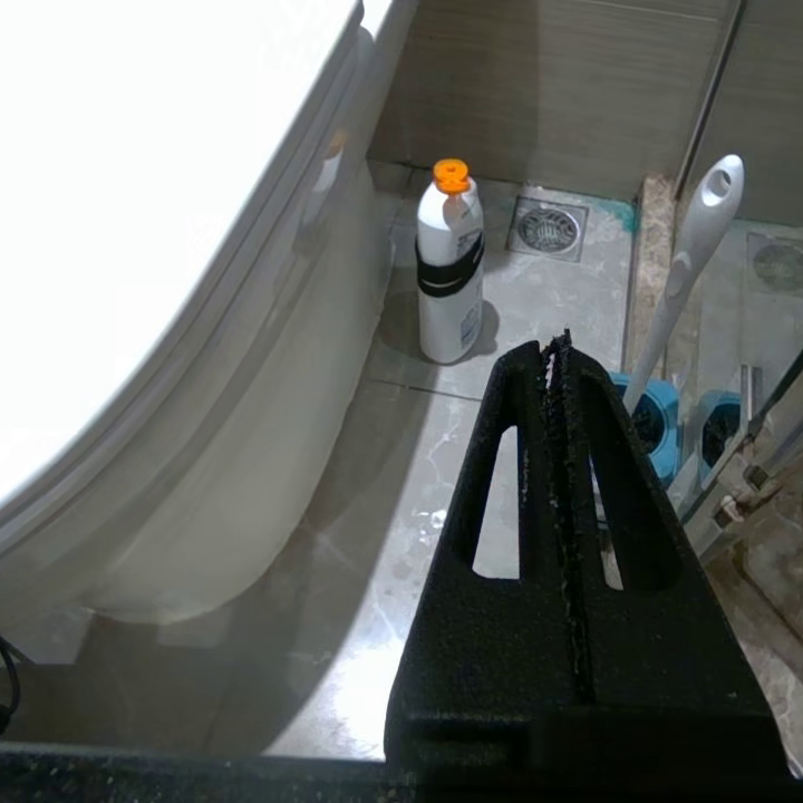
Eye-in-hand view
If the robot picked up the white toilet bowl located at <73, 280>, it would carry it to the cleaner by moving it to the right in the frame.
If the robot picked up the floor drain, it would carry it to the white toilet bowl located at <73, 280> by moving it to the left in the frame.
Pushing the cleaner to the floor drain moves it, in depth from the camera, farther
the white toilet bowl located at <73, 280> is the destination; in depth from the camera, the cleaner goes closer
